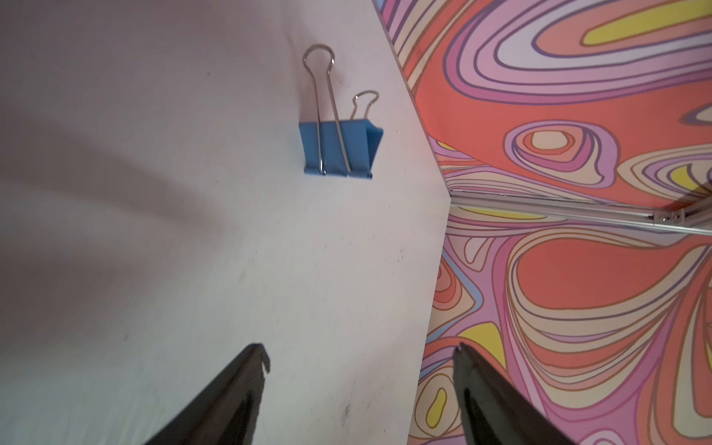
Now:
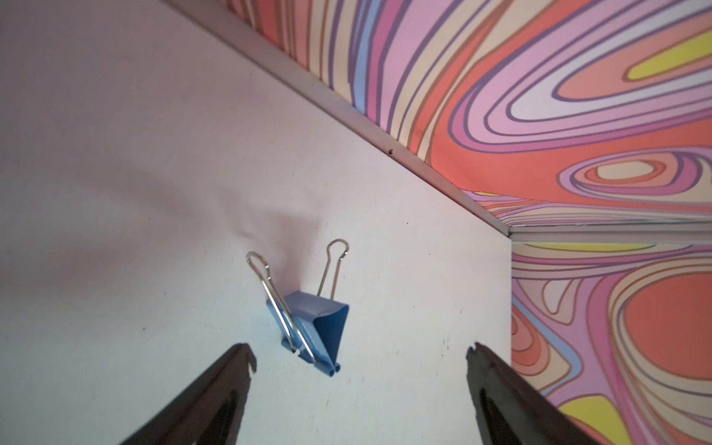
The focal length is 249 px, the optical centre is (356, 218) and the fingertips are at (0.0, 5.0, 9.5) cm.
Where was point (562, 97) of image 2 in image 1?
[538, 47]
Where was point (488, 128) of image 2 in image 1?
[475, 66]
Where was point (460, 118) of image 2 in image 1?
[457, 47]
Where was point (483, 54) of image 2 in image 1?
out of view
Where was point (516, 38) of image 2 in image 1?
out of view
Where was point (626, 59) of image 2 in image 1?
[590, 21]
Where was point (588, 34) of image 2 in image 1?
out of view
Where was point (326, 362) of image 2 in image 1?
[362, 169]
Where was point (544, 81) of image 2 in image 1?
[530, 26]
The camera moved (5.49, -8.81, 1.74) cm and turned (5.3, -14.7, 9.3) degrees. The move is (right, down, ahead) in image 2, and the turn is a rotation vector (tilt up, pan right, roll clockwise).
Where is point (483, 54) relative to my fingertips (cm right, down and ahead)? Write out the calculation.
Same point in image 1: out of view, so can't triangulate
Depth ≈ 18.2 cm
Right of the camera ≈ 9.2 cm
Down from the camera ≈ -11.2 cm
Offset = (right, down, depth) - fingertips = (9.2, -11.2, 18.2) - (0.0, 5.0, 9.5) = (9.2, -16.2, 8.7) cm
Between the fingers? no
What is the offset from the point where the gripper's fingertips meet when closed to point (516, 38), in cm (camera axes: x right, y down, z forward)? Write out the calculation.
Same point in image 1: out of view, so can't triangulate
Depth ≈ 16.9 cm
Right of the camera ≈ 10.8 cm
Down from the camera ≈ -11.5 cm
Offset = (right, down, depth) - fingertips = (10.8, -11.5, 16.9) - (0.0, 5.0, 9.5) = (10.8, -16.5, 7.4) cm
Between the fingers? no
